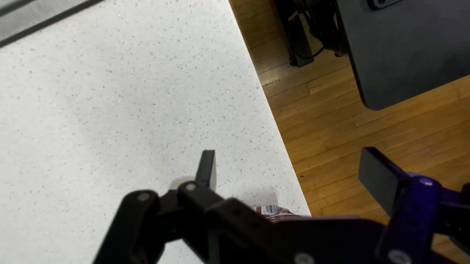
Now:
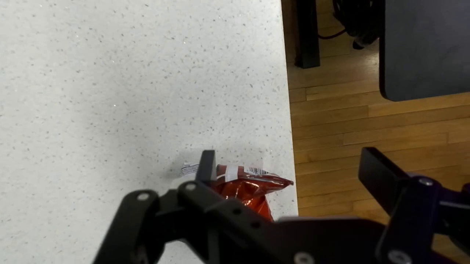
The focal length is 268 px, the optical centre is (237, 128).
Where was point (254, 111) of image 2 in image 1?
[258, 159]
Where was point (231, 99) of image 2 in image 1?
[237, 155]
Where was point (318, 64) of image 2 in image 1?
[312, 60]
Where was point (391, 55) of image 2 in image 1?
[363, 74]
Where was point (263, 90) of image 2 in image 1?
[260, 141]
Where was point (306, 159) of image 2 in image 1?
[324, 148]
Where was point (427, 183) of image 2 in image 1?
on the gripper
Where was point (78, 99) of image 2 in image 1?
[121, 185]
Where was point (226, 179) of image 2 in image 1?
hidden
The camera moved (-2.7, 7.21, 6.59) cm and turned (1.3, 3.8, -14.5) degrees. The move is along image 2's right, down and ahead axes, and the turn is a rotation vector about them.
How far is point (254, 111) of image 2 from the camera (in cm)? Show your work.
Match in image 1: (258, 159)
Lens distortion: small
Corrected for the turn = (258, 159) rotated by (-1.3, -3.8, 14.5) degrees = (231, 167)
Shift in y = 167 − 111 = 56 px
Pixels from centre = 167 − 128 = 39 px
Depth = (focal length × move down − pixels from centre × move ahead) ÷ shift = (268 × 7.21 − 39 × 6.59) ÷ 56 = (1932.28 − 257.01) ÷ 56 = 1675.27 ÷ 56 = 29.9 cm
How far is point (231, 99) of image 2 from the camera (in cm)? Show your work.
Match in image 1: (237, 155)
Lens distortion: small
Corrected for the turn = (237, 155) rotated by (-1.3, -3.8, 14.5) degrees = (212, 158)
Shift in y = 158 − 99 = 59 px
Pixels from centre = 158 − 128 = 30 px
Depth = (focal length × move down − pixels from centre × move ahead) ÷ shift = (268 × 7.21 − 30 × 6.59) ÷ 59 = (1932.28 − 197.7) ÷ 59 = 1734.58 ÷ 59 = 29.4 cm
